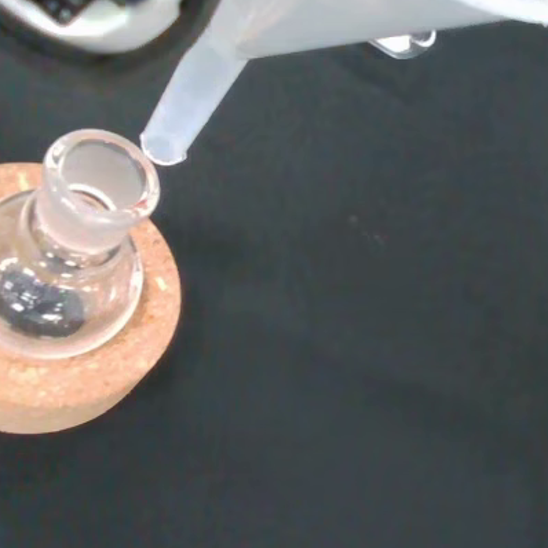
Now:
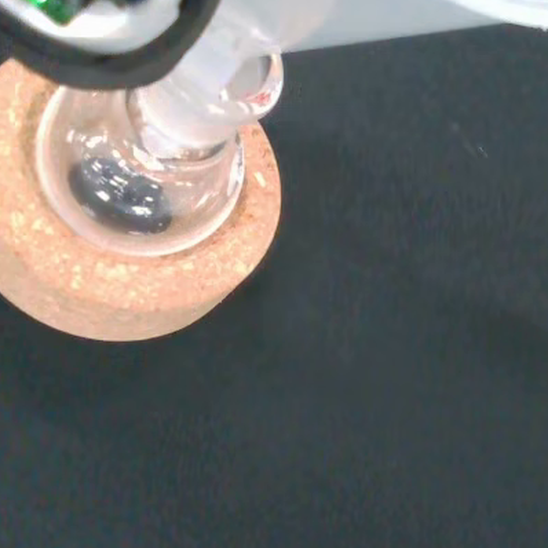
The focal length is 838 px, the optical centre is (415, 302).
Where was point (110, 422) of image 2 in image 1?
[28, 506]
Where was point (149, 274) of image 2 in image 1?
[57, 375]
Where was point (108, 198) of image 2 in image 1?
[21, 309]
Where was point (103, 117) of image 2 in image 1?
[12, 243]
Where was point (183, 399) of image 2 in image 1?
[96, 482]
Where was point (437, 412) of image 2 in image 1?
[338, 479]
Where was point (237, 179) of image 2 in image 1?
[136, 284]
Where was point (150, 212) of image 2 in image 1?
[60, 318]
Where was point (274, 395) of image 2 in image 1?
[183, 474]
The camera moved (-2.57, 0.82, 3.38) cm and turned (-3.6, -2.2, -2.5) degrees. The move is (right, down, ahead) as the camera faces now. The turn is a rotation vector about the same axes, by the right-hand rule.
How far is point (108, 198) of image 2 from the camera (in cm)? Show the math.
In image 1: (21, 309)
Lens distortion: small
With the camera's turn undone = (21, 309) rotated by (3.6, 2.2, 2.5) degrees = (60, 240)
Shift in x = 60 − 108 = -48 px
Pixels from centre = 60 − 415 = -355 px
Depth = (focal length × move right − pixels from centre × move ahead) ÷ shift = (838 × (-2.57) − (-355) × 3.38) ÷ (-48) = (-2153.66 − (-1199.9)) ÷ (-48) = -953.76 ÷ (-48) = 19.9 cm
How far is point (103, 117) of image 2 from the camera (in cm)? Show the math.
In image 1: (12, 243)
Lens distortion: small
With the camera's turn undone = (12, 243) rotated by (3.6, 2.2, 2.5) degrees = (52, 175)
Shift in y = 175 − 117 = 58 px
Pixels from centre = 175 − 302 = -127 px
Depth = (focal length × move down − pixels from centre × move ahead) ÷ shift = (838 × 0.82 − (-127) × 3.38) ÷ 58 = (687.16 − (-429.26)) ÷ 58 = 1116.42 ÷ 58 = 19.2 cm
